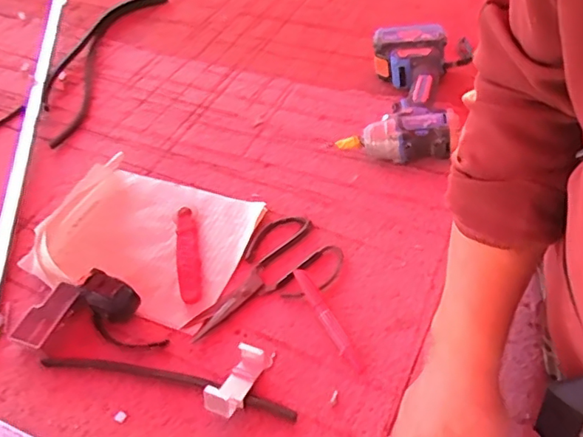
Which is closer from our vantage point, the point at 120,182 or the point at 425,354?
the point at 425,354

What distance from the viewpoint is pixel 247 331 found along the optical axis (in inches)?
24.72

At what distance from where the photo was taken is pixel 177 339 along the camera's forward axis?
638mm

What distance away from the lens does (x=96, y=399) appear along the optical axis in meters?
0.61

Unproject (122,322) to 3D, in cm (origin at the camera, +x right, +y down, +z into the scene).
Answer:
(-18.9, 11.7, 65.7)

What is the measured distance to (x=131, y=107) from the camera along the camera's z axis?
0.94 meters

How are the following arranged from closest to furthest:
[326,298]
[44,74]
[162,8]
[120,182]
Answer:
[326,298]
[120,182]
[44,74]
[162,8]

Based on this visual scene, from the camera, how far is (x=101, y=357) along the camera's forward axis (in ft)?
2.08

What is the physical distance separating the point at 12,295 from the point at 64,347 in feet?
0.41

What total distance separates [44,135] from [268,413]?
628 mm

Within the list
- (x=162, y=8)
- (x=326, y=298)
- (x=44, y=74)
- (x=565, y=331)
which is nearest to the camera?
(x=565, y=331)

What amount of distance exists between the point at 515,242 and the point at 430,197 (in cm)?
34.9

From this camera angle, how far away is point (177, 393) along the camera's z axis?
0.60 meters

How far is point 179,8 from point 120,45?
16.0cm

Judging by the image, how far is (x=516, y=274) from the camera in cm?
37.3

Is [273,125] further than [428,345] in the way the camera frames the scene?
Yes

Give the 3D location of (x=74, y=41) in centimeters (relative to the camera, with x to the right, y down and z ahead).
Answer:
(-42.3, -35.1, 109.9)

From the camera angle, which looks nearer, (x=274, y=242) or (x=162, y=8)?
(x=274, y=242)

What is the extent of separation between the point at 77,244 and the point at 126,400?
0.24 meters

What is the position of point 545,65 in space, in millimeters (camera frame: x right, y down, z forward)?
(157, -94, 311)

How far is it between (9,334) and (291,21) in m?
0.72

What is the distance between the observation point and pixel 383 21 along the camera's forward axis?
1.04 m

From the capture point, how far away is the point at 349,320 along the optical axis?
0.61 m
